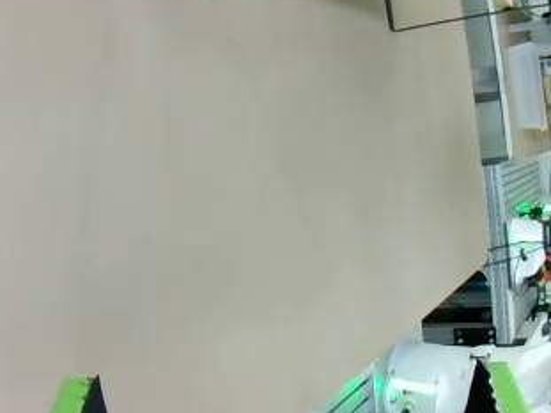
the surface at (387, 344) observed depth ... 72.5 cm
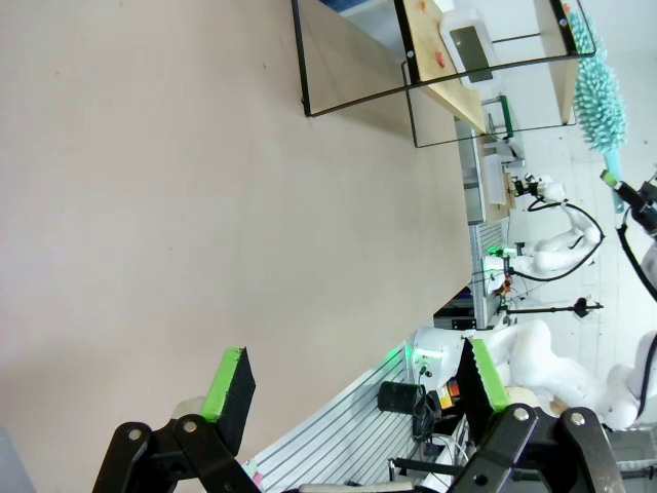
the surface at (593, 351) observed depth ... 283.0 cm
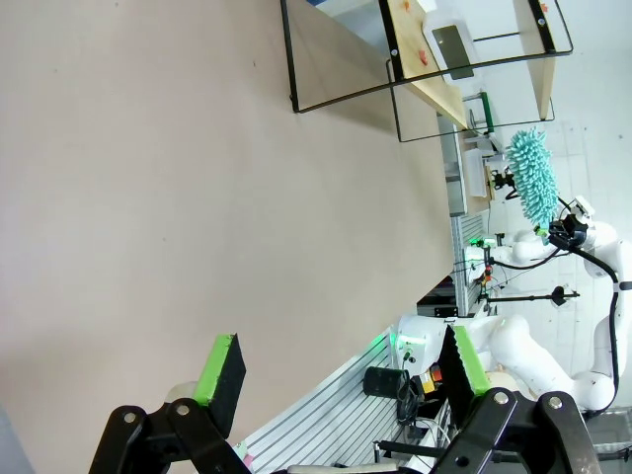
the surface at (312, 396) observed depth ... 69.7 cm
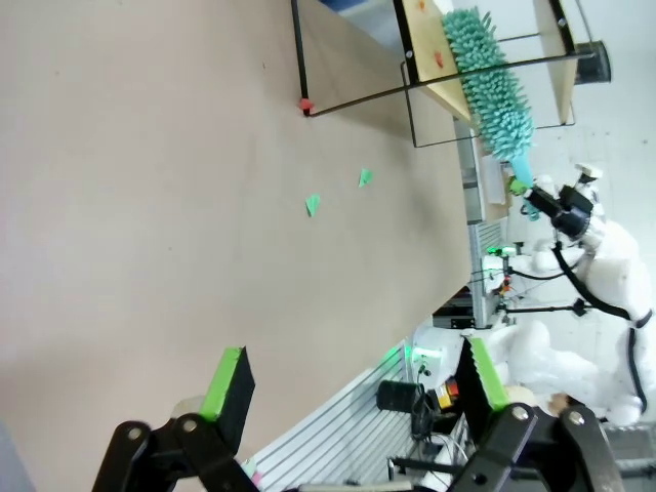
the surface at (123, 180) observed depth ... 26.2 cm
